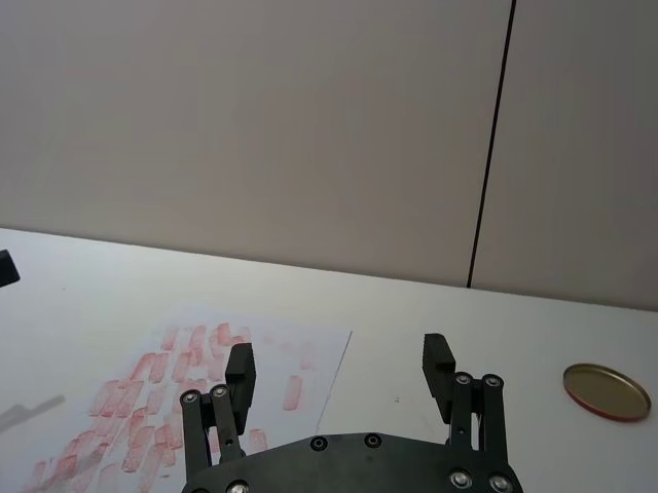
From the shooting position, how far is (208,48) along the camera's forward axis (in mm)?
483

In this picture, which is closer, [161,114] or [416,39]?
[416,39]

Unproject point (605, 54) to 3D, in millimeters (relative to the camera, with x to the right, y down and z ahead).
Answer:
(264, -183, 382)

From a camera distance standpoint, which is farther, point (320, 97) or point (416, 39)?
point (320, 97)

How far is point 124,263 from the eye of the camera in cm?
57.6

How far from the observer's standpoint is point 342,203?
52.0 cm

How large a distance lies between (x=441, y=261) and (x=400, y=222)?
73 mm

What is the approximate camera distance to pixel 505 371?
38.8cm

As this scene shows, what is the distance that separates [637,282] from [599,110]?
206 mm

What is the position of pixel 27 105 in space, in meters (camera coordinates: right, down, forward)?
(-0.434, -0.205, 0.579)

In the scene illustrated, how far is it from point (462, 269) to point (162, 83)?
45.1 centimetres

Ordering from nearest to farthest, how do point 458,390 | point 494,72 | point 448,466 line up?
point 448,466, point 458,390, point 494,72

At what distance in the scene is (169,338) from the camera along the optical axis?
432mm

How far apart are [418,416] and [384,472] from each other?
272 millimetres

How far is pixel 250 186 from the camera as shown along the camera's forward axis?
0.546 m

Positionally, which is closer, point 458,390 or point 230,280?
point 458,390

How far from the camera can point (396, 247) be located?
0.525 meters

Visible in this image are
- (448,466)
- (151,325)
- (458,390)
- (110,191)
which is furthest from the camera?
(110,191)

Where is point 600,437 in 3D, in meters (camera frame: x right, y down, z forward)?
(0.220, 0.153, 0.323)

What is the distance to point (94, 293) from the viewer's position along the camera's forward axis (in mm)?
503

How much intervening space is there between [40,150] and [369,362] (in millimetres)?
584

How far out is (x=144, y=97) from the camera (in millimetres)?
533

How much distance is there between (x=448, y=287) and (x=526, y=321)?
10.0 centimetres
